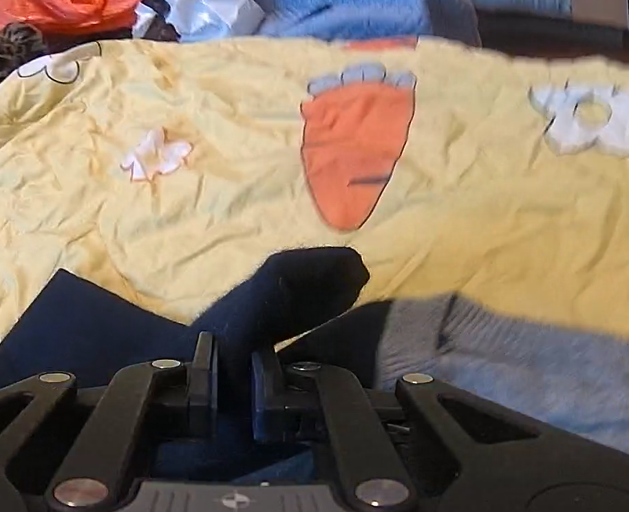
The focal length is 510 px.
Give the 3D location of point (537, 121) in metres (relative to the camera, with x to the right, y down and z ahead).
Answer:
(0.166, -0.094, 0.342)

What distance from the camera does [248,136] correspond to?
1.277 feet

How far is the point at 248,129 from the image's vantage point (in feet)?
1.30

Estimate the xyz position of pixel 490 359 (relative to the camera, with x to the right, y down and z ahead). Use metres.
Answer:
(0.087, 0.050, 0.237)

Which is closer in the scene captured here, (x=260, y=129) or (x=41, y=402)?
(x=41, y=402)

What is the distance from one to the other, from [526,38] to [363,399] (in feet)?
5.22

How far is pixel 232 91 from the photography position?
17.66 inches

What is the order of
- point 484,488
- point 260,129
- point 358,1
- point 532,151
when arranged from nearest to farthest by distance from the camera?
1. point 484,488
2. point 532,151
3. point 260,129
4. point 358,1

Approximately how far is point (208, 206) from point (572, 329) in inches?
9.58

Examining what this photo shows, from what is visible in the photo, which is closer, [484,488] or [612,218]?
[484,488]

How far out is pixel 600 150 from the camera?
0.31 m

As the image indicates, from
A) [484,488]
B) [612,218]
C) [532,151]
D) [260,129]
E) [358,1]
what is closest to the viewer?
[484,488]

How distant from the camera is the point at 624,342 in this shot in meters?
0.23

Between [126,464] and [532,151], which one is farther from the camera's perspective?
[532,151]

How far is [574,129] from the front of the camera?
1.081 ft

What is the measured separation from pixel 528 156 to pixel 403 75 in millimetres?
143

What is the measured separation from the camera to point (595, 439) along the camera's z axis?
0.20 metres

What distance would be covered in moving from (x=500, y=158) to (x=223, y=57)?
31.5 cm

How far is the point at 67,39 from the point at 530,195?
2.248ft

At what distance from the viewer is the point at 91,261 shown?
1.087 feet

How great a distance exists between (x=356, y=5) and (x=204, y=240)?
41.8 cm

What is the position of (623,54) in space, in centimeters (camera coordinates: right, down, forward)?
(100.7, -60.0, 131.9)

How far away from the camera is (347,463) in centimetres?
6.6
